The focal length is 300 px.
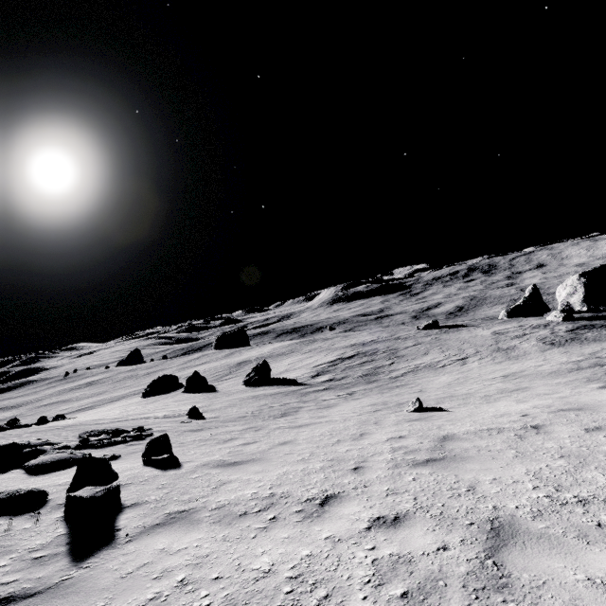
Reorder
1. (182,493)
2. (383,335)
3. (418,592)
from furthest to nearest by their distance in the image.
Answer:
(383,335) > (182,493) > (418,592)

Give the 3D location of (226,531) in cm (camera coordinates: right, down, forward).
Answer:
(-96, 287, 380)

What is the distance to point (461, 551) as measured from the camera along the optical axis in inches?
115

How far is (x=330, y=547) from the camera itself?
321 cm

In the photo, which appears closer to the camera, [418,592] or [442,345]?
[418,592]

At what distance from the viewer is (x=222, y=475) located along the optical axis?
6.04m

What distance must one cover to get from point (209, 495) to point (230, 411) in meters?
11.8

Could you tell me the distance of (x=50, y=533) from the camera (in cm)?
409

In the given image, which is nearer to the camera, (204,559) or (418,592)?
(418,592)

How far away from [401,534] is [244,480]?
3.25m

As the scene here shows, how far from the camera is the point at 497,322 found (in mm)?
40500

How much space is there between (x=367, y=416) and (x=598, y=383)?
8880 mm

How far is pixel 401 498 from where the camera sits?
4.24 metres

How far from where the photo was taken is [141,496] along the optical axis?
5.19 metres

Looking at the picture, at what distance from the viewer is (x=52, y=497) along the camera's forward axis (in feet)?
17.3

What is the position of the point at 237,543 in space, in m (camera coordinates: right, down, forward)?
(-0.76, 2.77, 3.50)

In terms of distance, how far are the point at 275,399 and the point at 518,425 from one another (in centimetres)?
1401

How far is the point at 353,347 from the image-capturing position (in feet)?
131

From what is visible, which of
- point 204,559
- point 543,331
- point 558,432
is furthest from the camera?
point 543,331

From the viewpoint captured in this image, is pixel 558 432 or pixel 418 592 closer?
pixel 418 592

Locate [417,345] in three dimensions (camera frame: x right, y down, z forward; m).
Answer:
(12.39, 4.58, 32.91)

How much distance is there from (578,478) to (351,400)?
1186cm

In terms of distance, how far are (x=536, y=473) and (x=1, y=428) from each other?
22.1 meters
